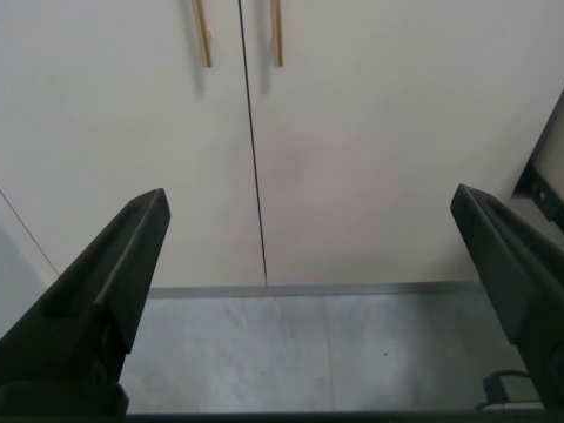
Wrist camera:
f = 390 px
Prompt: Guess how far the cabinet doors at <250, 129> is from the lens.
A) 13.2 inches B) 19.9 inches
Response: B

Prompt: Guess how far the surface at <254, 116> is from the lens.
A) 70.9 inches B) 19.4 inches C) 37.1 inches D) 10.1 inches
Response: B

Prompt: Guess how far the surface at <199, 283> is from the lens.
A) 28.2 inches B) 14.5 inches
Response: A

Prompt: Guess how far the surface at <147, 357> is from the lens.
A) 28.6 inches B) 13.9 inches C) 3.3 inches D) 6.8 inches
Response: A

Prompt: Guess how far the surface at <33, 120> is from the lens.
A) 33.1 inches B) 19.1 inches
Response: B

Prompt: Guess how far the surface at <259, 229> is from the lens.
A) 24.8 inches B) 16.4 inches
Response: A

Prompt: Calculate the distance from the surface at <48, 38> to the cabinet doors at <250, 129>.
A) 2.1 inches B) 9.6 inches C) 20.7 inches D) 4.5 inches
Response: B

